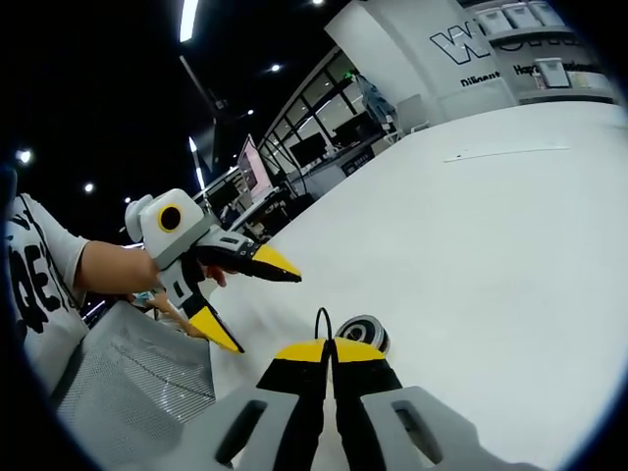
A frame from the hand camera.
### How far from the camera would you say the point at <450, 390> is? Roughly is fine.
Approx. 3 in

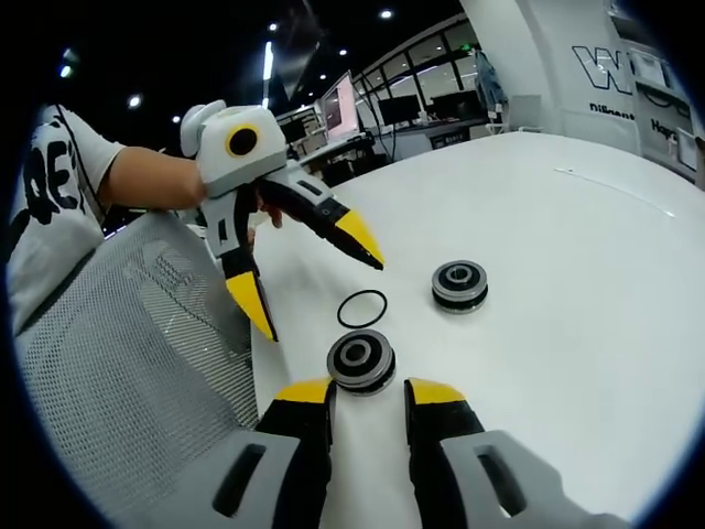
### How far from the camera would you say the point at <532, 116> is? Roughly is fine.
Approx. 53 in

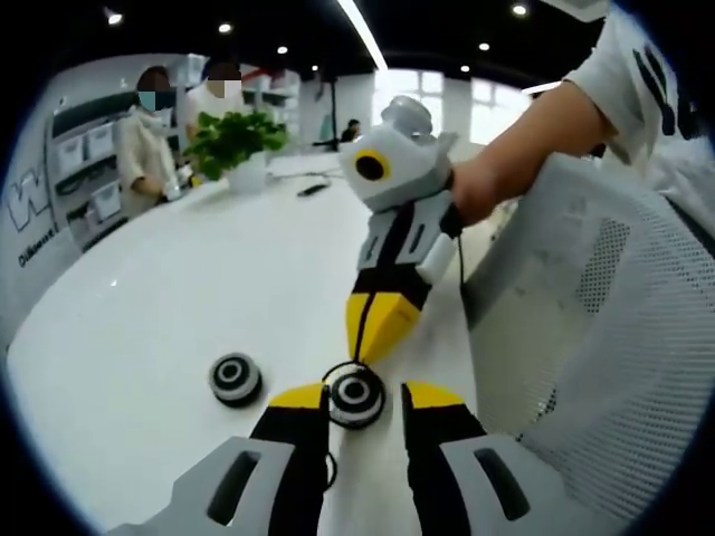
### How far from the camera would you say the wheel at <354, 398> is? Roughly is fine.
Approx. 5 in

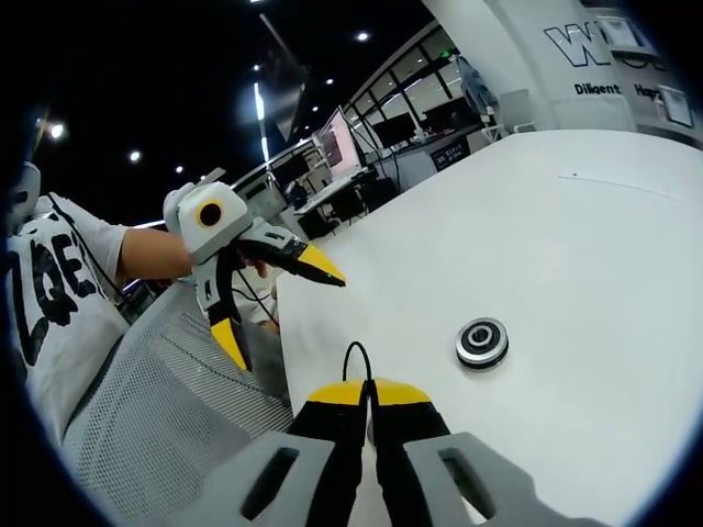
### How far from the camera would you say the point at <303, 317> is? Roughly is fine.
Approx. 14 in

